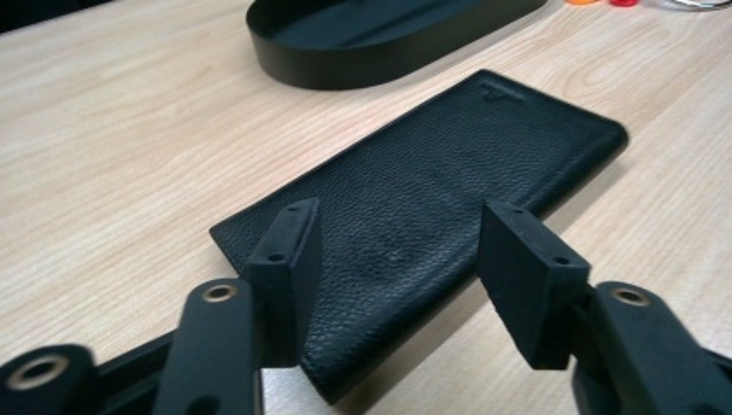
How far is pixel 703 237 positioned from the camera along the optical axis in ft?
0.534

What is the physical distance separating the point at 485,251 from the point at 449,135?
109 millimetres

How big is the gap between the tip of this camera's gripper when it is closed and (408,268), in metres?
0.034

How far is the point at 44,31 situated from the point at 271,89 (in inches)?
11.61

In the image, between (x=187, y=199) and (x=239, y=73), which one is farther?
(x=239, y=73)

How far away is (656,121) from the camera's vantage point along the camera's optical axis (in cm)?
21.5

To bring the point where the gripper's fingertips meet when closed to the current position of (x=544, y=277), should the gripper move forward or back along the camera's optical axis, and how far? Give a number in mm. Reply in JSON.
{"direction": "back", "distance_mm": 43}

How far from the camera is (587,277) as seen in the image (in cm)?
6.9

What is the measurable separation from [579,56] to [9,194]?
37.9 centimetres

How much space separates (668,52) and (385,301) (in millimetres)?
281

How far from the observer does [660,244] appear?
6.38 inches

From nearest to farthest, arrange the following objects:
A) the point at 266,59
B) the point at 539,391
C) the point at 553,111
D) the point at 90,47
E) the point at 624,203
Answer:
the point at 539,391 < the point at 624,203 < the point at 553,111 < the point at 266,59 < the point at 90,47

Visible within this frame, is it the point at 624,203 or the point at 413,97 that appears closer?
the point at 624,203

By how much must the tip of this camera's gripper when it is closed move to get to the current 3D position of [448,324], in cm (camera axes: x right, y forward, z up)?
(2.2, 3.3, -3.8)

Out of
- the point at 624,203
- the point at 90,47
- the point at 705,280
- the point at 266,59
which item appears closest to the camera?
the point at 705,280

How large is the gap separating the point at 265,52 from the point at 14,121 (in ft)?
0.617

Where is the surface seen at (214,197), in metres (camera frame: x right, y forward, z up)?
(-0.082, 0.202, 0.005)

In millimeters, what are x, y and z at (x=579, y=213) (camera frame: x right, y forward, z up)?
(101, 177, -3)

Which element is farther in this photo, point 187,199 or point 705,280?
point 187,199

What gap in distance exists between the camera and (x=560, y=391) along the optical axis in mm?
127

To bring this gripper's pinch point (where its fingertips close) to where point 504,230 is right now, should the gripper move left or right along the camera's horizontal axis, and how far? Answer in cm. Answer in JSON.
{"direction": "right", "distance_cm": 2.3}

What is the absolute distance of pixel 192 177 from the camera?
215 millimetres

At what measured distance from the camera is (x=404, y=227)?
0.514 ft

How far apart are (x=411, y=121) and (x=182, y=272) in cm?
13.8

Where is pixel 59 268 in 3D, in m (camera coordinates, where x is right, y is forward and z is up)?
(-0.148, 0.179, -0.029)

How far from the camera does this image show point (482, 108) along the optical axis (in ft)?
0.683

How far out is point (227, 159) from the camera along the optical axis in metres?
0.222
